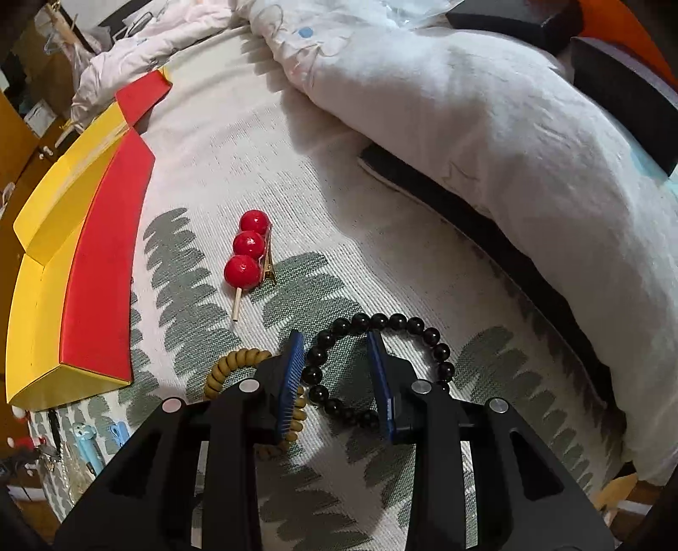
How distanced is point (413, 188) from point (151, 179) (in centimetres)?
25.2

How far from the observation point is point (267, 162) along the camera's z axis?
0.623ft

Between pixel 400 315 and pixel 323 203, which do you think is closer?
pixel 400 315

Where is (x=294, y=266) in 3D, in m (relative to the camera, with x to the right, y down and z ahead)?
(-0.023, -0.003, 0.148)

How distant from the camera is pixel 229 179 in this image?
0.615ft

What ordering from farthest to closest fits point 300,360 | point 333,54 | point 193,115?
point 193,115
point 333,54
point 300,360

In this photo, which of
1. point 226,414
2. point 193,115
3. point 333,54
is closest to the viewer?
point 226,414

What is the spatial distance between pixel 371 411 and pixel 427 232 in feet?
0.354

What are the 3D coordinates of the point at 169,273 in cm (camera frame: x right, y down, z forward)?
(-11.3, 0.1, 15.4)

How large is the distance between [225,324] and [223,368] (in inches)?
1.03

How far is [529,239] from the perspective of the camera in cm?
8.5

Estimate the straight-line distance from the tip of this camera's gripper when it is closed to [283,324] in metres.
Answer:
0.029

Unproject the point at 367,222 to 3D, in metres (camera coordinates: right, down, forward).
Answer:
(0.020, -0.031, 0.160)

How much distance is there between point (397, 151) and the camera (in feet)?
0.467

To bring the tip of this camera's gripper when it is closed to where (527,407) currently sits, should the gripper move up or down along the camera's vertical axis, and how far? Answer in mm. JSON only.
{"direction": "down", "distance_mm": 37}

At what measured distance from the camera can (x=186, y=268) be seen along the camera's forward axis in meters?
0.154

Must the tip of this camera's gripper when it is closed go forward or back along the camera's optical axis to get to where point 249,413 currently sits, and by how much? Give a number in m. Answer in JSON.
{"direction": "back", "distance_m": 0.065}

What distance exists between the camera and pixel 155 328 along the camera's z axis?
138mm

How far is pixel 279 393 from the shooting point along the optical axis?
2.85 inches

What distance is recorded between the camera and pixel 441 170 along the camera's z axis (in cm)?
11.6

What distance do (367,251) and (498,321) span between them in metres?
0.087

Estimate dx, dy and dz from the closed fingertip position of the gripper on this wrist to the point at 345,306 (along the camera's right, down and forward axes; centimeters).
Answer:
(0.5, -1.9, 0.7)

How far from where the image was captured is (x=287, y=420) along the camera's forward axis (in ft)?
0.236

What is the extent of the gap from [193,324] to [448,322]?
14.4cm

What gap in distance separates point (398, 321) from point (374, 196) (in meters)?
0.086

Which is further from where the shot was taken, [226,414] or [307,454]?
[307,454]

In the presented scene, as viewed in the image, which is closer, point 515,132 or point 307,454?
point 515,132
